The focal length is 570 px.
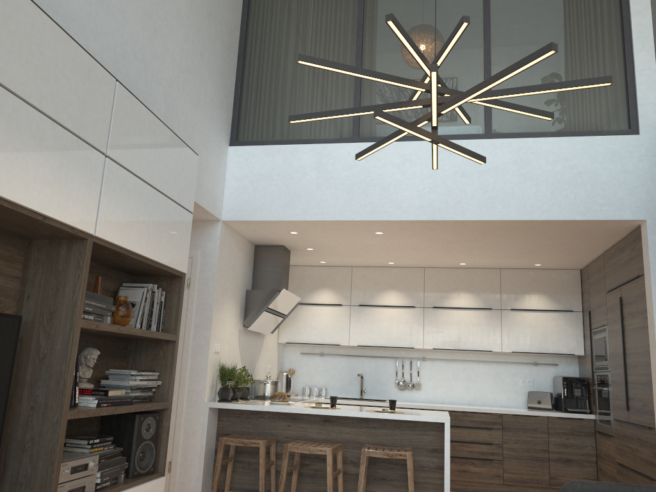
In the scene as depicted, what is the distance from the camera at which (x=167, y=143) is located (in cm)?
328

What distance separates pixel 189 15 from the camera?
14.3 feet

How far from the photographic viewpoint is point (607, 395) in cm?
609

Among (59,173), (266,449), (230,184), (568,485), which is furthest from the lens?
(230,184)

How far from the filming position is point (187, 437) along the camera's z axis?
4642 millimetres

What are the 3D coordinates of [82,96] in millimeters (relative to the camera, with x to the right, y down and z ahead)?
(-1077, -657, 2496)

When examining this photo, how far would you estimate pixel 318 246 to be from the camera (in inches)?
230

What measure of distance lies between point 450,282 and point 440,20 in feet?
9.47

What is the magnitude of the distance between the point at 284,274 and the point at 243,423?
1667 mm

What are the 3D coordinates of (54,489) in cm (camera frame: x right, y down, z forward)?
(-113, 101, 235)

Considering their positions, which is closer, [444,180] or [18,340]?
[18,340]

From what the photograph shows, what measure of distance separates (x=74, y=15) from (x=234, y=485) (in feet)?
12.1

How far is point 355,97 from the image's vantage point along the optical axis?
5.07 meters

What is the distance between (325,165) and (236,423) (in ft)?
7.66

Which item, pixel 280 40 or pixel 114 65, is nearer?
pixel 114 65

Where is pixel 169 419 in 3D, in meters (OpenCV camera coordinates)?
(-0.94, 1.03, 3.36)

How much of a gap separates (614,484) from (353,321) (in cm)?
399

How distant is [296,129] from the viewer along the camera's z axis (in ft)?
16.8

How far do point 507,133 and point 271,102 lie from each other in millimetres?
2122

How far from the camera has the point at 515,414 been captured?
19.3ft

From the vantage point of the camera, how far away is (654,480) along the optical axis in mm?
4167

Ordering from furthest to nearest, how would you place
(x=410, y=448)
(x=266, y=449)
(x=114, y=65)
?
1. (x=266, y=449)
2. (x=410, y=448)
3. (x=114, y=65)

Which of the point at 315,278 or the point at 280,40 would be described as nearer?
the point at 280,40
